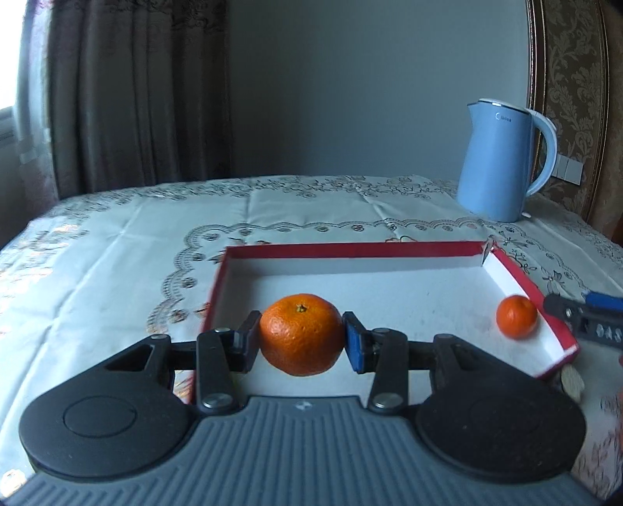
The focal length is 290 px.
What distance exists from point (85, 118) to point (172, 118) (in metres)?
0.352

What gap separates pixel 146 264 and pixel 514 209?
62.9 centimetres

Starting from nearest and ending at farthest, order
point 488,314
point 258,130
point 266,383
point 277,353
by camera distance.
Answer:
point 277,353, point 266,383, point 488,314, point 258,130

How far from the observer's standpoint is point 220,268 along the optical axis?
0.851 feet

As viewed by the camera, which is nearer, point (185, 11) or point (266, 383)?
point (266, 383)

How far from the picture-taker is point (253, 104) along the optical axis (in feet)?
3.739

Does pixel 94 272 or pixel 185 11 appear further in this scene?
pixel 185 11

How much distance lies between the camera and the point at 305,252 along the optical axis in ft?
0.977

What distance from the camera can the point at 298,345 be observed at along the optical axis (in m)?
0.121

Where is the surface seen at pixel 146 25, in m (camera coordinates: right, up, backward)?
(-0.481, 0.680, -0.588)

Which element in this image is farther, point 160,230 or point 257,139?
point 257,139

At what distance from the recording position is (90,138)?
0.551 meters

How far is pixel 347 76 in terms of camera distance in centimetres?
100.6

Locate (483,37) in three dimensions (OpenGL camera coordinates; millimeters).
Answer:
(672, 791, -713)

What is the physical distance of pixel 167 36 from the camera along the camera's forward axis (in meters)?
0.683

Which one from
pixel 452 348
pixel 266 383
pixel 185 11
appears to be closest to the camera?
pixel 452 348

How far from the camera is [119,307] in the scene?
246mm

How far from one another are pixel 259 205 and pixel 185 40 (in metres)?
0.922

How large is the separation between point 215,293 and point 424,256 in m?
0.226

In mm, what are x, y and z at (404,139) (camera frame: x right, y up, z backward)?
(407, 438, -1073)

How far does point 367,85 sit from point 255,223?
2.968 ft

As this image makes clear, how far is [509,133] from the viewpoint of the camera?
1.325 ft

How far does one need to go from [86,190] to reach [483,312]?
87.2 cm
